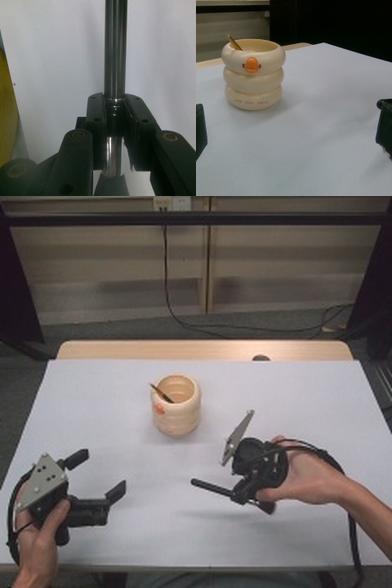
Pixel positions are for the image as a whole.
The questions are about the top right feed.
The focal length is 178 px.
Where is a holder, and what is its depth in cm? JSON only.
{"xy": [252, 74], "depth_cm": 25.8}
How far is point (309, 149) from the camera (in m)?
0.23
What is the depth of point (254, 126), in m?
0.27
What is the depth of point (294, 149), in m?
0.23
